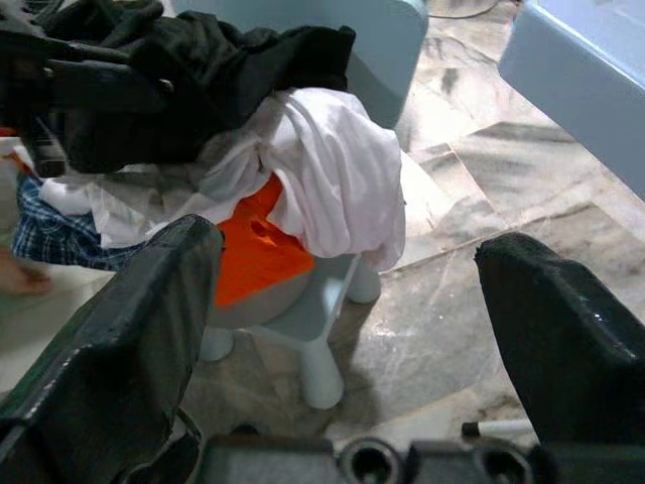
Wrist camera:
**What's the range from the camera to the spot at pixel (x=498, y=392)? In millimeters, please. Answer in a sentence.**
In this image, the depth of the spot at pixel (x=498, y=392) is roughly 853 millimeters.

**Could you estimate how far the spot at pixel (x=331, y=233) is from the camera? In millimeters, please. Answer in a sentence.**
The z-distance from the camera to the spot at pixel (x=331, y=233) is 393 millimeters.

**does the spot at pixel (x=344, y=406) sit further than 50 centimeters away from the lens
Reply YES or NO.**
YES.

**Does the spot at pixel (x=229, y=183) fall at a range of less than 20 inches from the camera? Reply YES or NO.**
YES.

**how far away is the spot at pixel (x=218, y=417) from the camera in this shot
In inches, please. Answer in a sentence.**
In this image, the depth of the spot at pixel (x=218, y=417) is roughly 34 inches.

